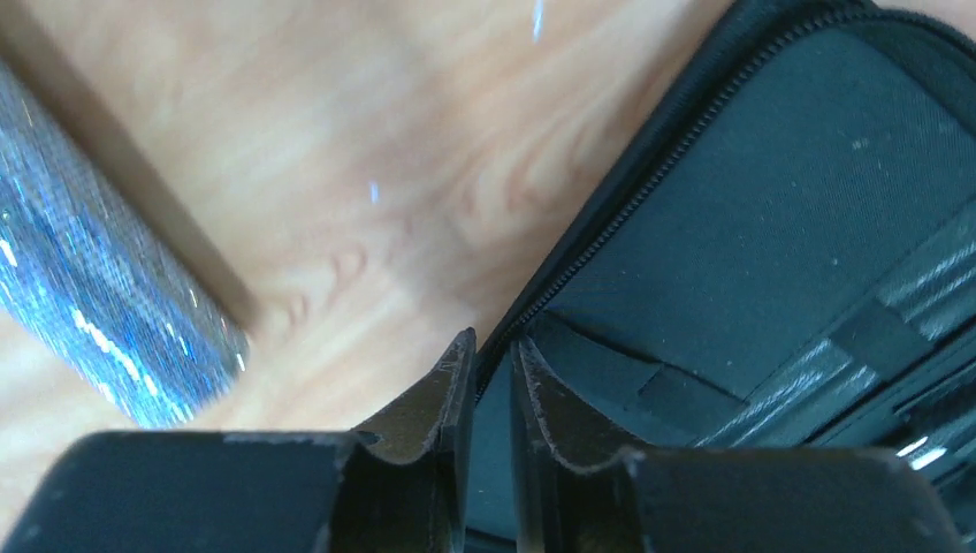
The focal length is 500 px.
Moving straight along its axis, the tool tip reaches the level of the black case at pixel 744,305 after 1.7 cm.
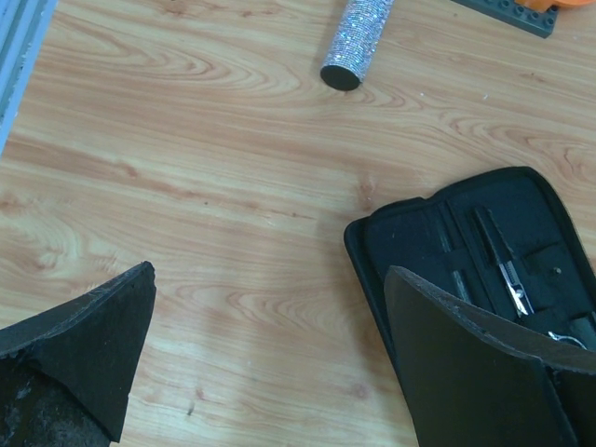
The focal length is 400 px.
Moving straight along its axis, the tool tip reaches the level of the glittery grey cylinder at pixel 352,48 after 26.2 cm.
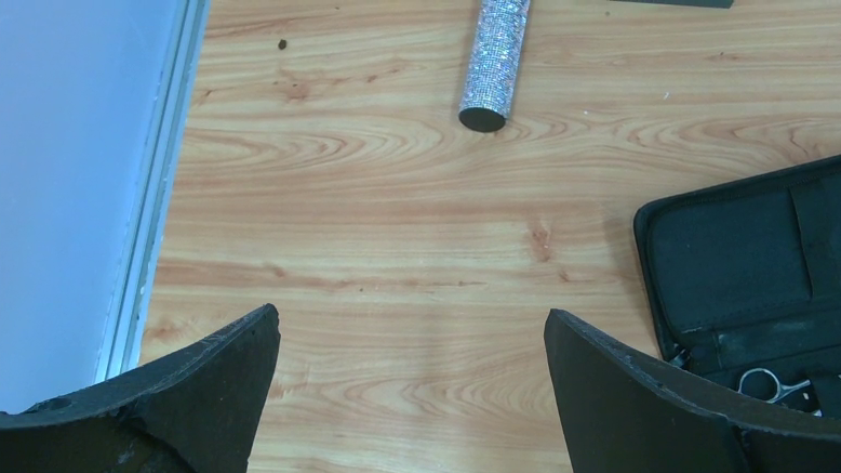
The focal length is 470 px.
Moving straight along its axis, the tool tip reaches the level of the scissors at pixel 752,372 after 5.4 cm.
